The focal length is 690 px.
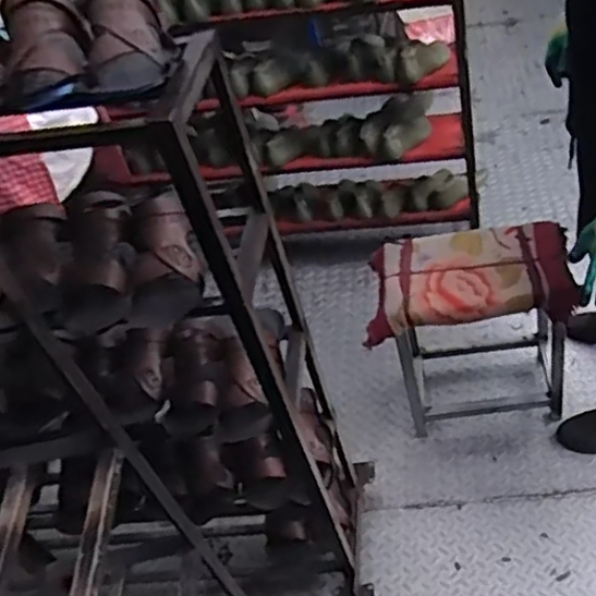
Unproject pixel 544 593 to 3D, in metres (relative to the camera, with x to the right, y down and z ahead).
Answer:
(0.544, 0.658, 1.417)

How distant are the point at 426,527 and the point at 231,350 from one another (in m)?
0.762

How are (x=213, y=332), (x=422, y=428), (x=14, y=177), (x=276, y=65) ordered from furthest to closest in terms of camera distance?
(x=276, y=65)
(x=422, y=428)
(x=14, y=177)
(x=213, y=332)

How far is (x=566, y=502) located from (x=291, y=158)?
1311mm

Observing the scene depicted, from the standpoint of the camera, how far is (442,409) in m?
1.840

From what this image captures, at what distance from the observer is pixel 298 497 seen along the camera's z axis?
131.6 cm

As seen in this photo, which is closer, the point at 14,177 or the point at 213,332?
the point at 213,332

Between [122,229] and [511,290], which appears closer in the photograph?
[122,229]

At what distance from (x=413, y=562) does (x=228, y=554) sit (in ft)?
1.394

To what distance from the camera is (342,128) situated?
2.176 m

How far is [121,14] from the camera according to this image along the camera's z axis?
2.912 ft

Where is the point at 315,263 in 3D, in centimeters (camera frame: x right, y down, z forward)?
(7.3, -11.3, 242.5)

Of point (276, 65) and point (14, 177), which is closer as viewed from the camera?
point (14, 177)

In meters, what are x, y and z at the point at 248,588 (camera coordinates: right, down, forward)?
(-0.107, 0.663, 1.566)

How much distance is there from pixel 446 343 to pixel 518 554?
0.684 metres

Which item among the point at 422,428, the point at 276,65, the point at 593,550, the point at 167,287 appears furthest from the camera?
the point at 276,65

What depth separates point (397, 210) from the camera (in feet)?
7.513

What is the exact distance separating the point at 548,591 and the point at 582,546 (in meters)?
0.139

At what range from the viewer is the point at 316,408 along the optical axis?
1.406 m

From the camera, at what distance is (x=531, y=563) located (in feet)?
4.824

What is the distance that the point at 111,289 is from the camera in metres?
0.989

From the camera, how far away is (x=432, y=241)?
163.1 centimetres

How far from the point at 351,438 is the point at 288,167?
871 mm
